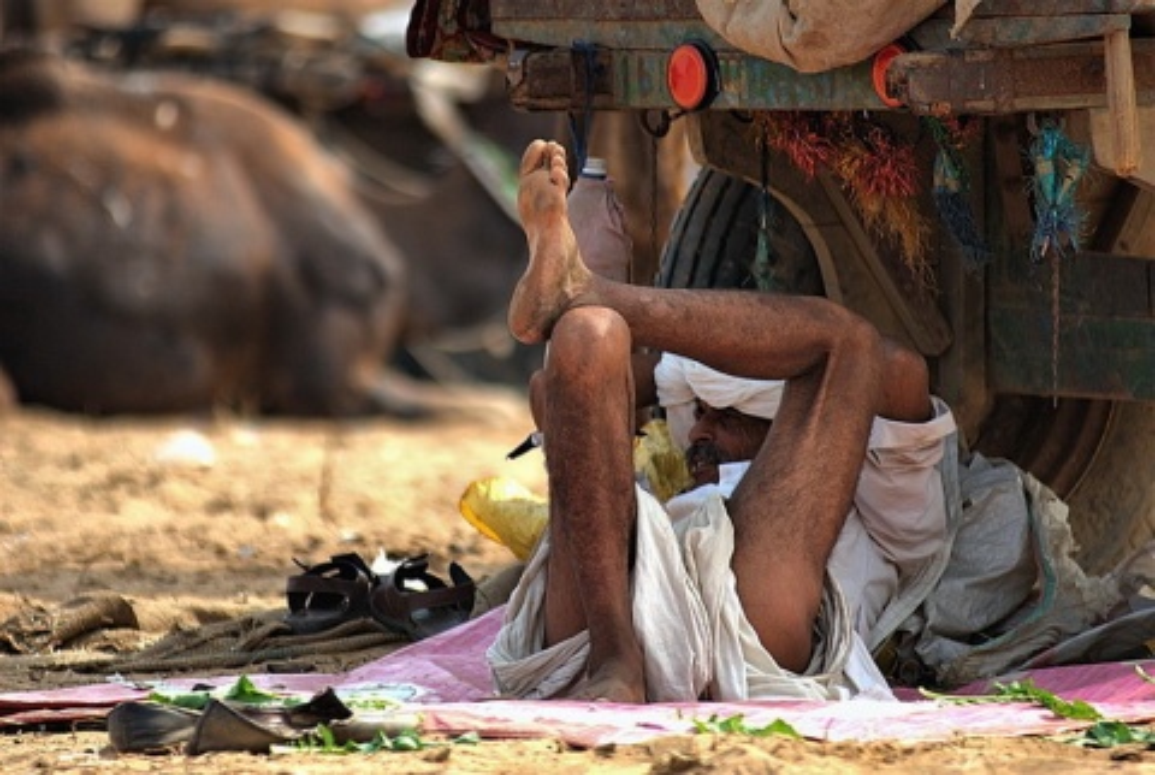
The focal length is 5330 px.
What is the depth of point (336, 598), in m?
12.797
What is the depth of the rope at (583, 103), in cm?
1174.2
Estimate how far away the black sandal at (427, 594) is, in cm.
1255.5
